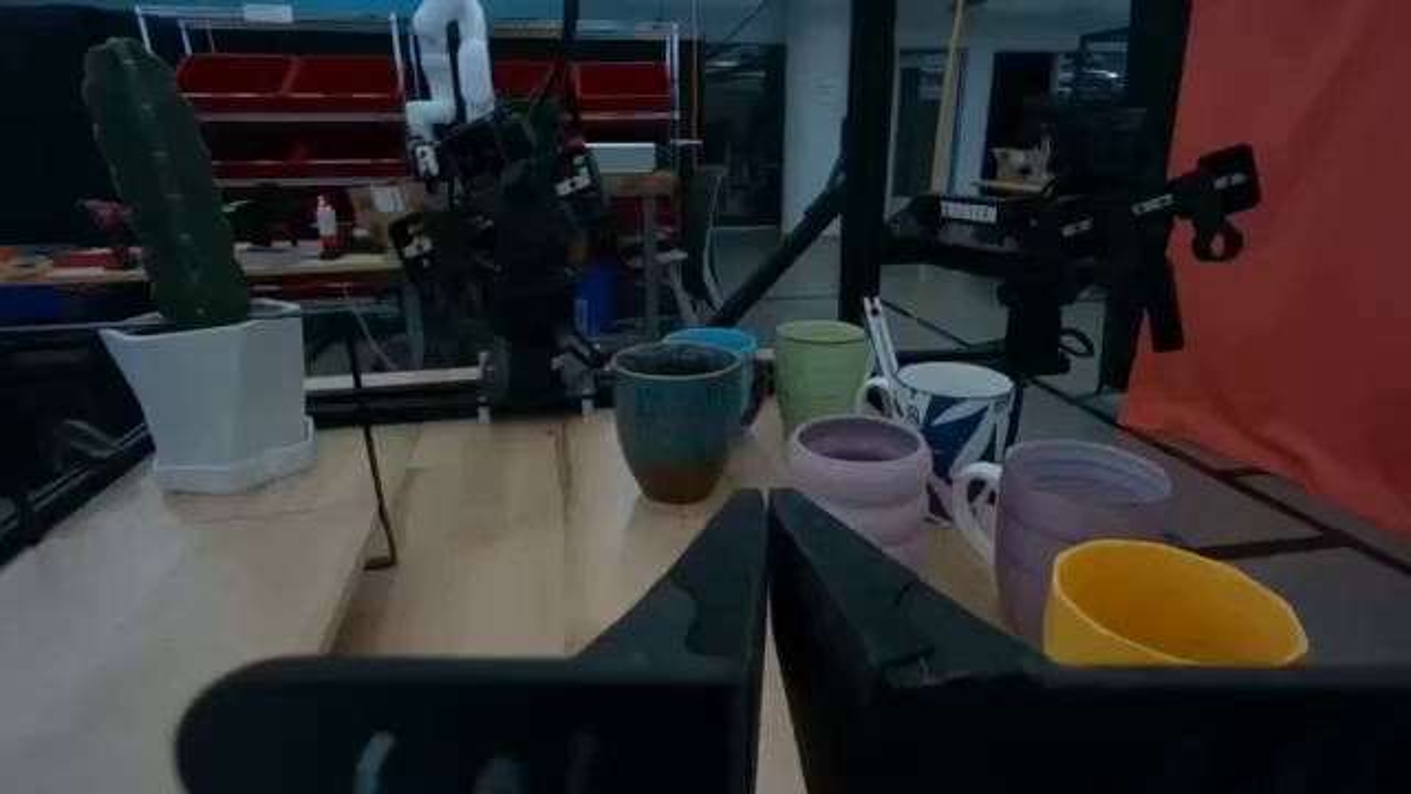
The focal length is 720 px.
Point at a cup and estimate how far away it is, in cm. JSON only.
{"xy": [1154, 605], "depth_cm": 32.9}
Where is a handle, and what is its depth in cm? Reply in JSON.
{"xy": [982, 473], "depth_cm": 43.9}
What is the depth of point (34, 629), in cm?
36.3
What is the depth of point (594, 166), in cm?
58.5
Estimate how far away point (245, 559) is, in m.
0.420
